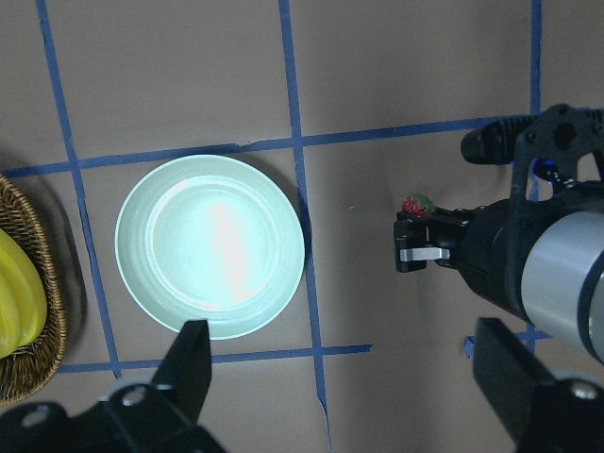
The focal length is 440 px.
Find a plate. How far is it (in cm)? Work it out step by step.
Pixel: (210, 243)
Edge pixels: (116, 225), (303, 266)
Size in pixels = √((303 - 116)² + (266 - 225)²) = 191 px
Real size ≈ 19.5 cm
Distance from the camera = focal length × real size / size in pixels = 440 × 19.5 / 191 = 44.9 cm
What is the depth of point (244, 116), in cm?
44.2
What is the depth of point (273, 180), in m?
0.456
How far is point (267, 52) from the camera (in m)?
0.428
